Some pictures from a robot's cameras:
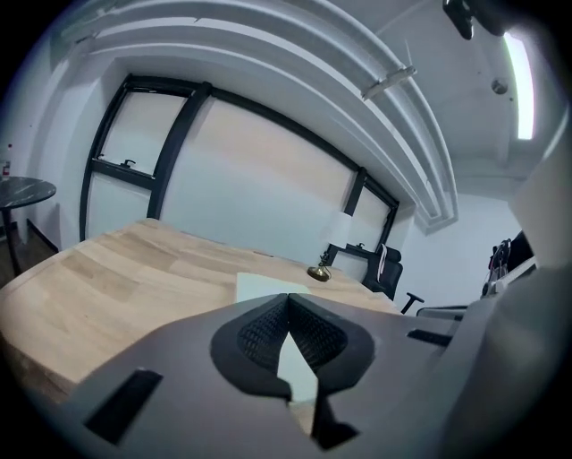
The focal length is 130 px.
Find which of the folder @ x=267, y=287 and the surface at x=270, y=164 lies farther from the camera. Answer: the surface at x=270, y=164
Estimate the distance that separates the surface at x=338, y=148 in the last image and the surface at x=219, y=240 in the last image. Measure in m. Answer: 1.332 m
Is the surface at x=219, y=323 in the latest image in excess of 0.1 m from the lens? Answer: no
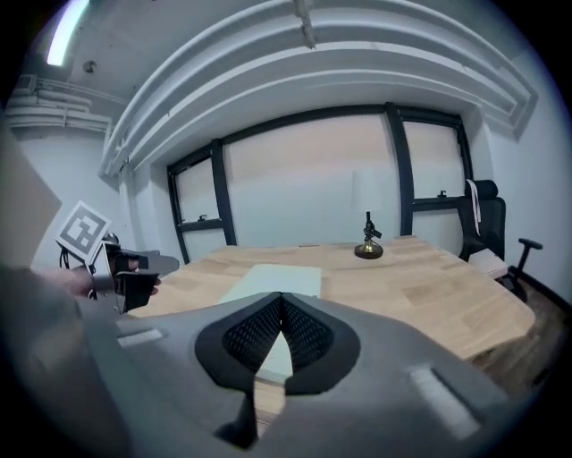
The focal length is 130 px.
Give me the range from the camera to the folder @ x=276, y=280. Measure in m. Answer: 0.380 m
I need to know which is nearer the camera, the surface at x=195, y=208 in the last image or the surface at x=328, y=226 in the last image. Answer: the surface at x=328, y=226 in the last image
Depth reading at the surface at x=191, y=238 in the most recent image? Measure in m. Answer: 1.576 m
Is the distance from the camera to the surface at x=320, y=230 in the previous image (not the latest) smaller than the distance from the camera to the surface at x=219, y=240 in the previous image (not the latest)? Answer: no
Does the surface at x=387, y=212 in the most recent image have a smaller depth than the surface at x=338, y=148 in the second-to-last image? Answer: yes
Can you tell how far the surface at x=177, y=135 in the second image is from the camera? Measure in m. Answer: 0.979 m
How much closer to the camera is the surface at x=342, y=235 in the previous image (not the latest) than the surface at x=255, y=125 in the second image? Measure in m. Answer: 0.421 m
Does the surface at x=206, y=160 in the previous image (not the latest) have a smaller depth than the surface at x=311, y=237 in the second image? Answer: yes
